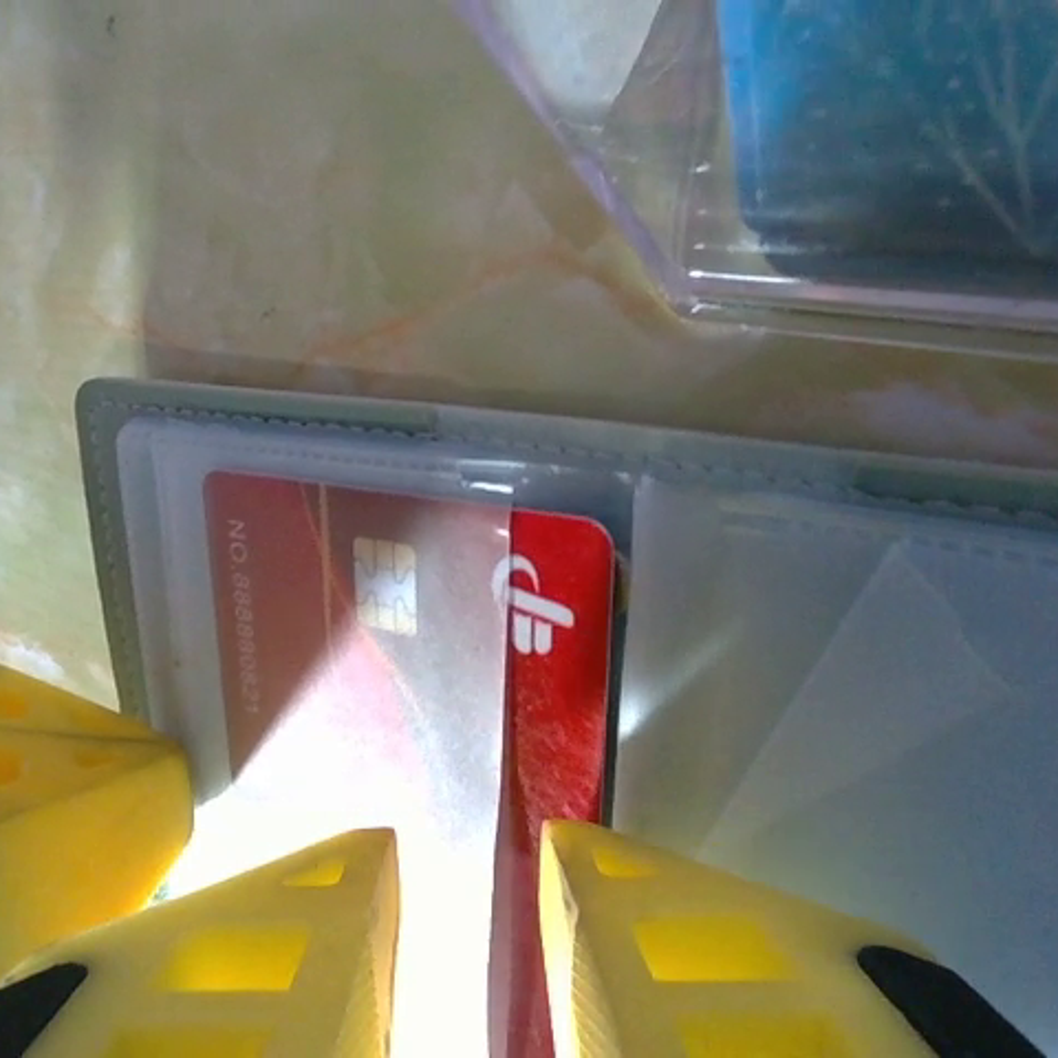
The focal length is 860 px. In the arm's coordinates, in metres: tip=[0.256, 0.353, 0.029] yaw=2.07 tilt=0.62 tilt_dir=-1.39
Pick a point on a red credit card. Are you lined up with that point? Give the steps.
Red credit card: at (563, 552)
Where the gripper would land if it went straight down: (500, 837)
Offset right in the picture: about 0.008 m
Offset up in the picture: about 0.036 m
Picture right, in the arm's axes = (cos(yaw), sin(yaw)) = (cos(2.07), sin(2.07)) = (-0.479, 0.878)
Picture up, in the arm's axes = (-sin(yaw), cos(yaw)) = (-0.878, -0.479)
Move = offset right * picture right + offset up * picture up = 0.008 * (-0.479, 0.878) + 0.036 * (-0.878, -0.479) = (-0.035, -0.010) m
Target = tip + move = (0.256, 0.353) + (-0.035, -0.010) = (0.221, 0.343) m
Length of the move = sqrt((-0.035)^2 + (-0.010)^2) = 0.036 m
Lined up (within 0.02 m)? 0.036 >= 0.02, so no
